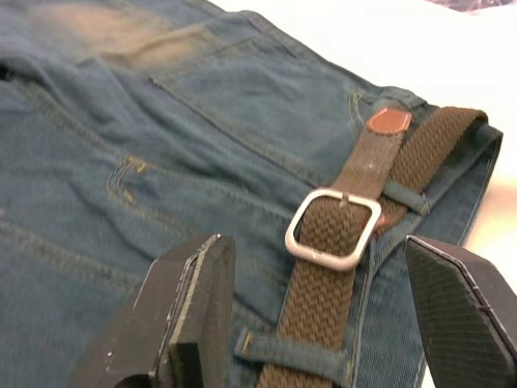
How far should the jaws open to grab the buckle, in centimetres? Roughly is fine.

4

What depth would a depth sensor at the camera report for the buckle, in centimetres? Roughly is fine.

20

